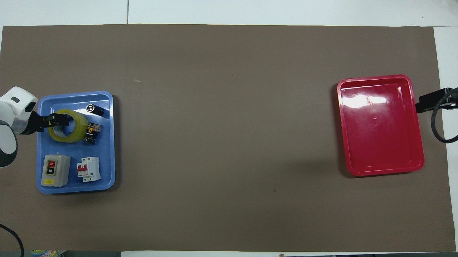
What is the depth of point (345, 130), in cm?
83.0
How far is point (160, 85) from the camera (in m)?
0.88
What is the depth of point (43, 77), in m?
0.88
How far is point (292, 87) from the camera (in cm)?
87.5
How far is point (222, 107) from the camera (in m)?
0.86
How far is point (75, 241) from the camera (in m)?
0.81
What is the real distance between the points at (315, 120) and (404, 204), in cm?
40.6
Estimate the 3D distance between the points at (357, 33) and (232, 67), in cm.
46.8
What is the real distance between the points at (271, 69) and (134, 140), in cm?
54.4
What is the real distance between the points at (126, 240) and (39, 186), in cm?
33.5
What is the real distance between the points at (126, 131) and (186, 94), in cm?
24.5
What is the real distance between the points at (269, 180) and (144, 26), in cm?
71.4
